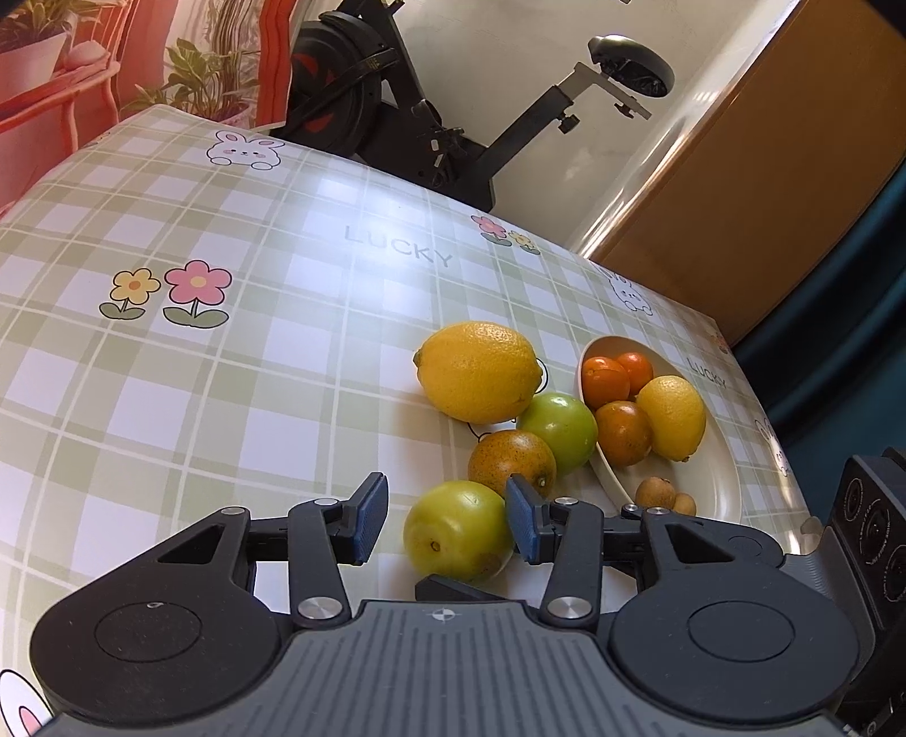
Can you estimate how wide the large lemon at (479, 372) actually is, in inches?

2.3 inches

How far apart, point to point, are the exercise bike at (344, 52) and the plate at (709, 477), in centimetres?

111.9 centimetres

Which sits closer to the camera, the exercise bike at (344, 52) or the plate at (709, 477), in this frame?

the plate

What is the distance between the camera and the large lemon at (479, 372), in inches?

7.8 inches

